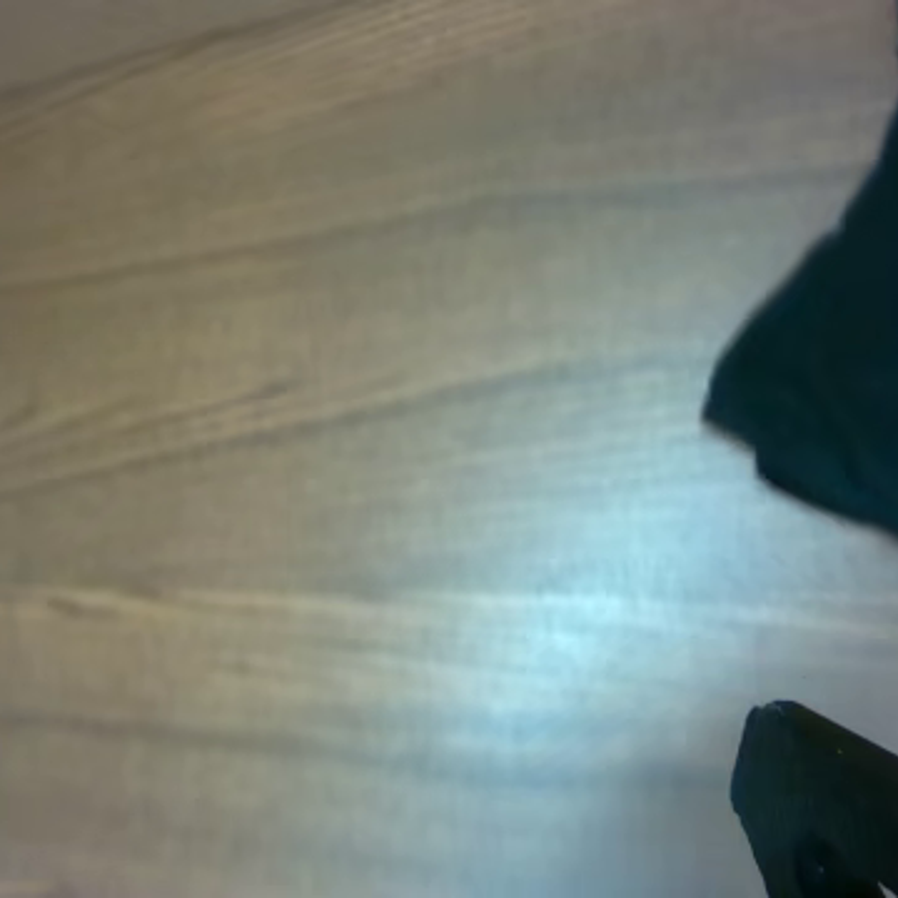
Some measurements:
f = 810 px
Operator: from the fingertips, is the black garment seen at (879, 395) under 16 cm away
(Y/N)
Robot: N
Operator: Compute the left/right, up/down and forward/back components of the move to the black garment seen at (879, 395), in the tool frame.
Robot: right: 22.1 cm, then down: 5.2 cm, then forward: 25.2 cm
